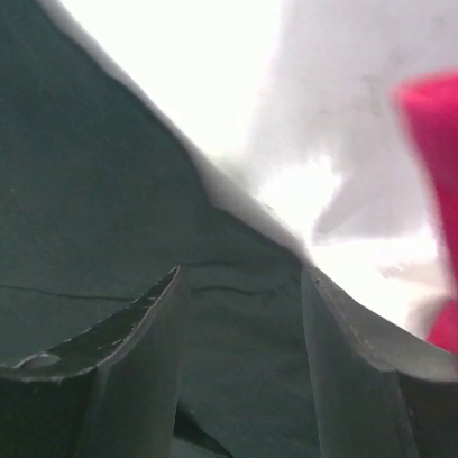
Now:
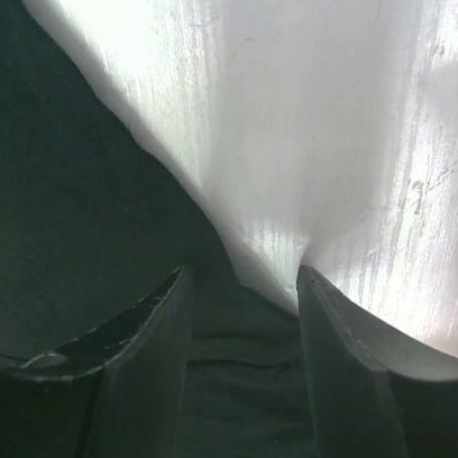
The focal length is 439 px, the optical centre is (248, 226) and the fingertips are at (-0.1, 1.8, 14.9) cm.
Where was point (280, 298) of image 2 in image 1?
[263, 222]
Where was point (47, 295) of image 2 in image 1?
[64, 230]
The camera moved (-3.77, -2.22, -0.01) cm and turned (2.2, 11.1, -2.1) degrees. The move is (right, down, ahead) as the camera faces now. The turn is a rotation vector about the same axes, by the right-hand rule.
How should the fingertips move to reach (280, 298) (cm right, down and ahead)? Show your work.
Match in image 1: (263, 222)
Lens distortion: small
Without the rotation = (263, 222) rotated by (-2.2, -11.1, 2.1) degrees = (177, 238)
Disparity in x = 177 − 280 = -103 px
Pixels from centre = 177 − 248 = -71 px
Depth = (focal length × move right − pixels from centre × move ahead) ÷ disparity = (439 × (-3.77) − (-71) × (-0.01)) ÷ (-103) = (-1655.03 − 0.71) ÷ (-103) = -1655.74 ÷ (-103) = 16.1 cm
Right of the camera = (x − centre x) × depth ÷ focal length = (280 − 248) × 16.1 ÷ 439 = 1.2 cm
Down from the camera = (y − centre y) × depth ÷ focal length = (298 − 226) × 16.1 ÷ 439 = 2.6 cm
From the fingertips = (right, down, depth) − fingertips = (1.2, 2.6, 16.1) − (-0.1, 1.8, 14.9) = (1.3, 0.8, 1.2) cm
Between the fingers? maybe
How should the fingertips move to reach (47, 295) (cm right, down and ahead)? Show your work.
Match in image 1: (64, 230)
Lens distortion: small
Without the rotation = (64, 230) rotated by (-2.2, -11.1, 2.1) degrees = (-47, 239)
Disparity in x = -47 − 47 = -94 px
Pixels from centre = -47 − 248 = -295 px
Depth = (focal length × move right − pixels from centre × move ahead) ÷ disparity = (439 × (-3.77) − (-295) × (-0.01)) ÷ (-94) = (-1655.03 − 2.95) ÷ (-94) = -1657.98 ÷ (-94) = 17.6 cm
Right of the camera = (x − centre x) × depth ÷ focal length = (47 − 248) × 17.6 ÷ 439 = -8.1 cm
Down from the camera = (y − centre y) × depth ÷ focal length = (295 − 226) × 17.6 ÷ 439 = 2.8 cm
From the fingertips = (right, down, depth) − fingertips = (-8.1, 2.8, 17.6) − (-0.1, 1.8, 14.9) = (-8.0, 1.0, 2.7) cm
Between the fingers? no
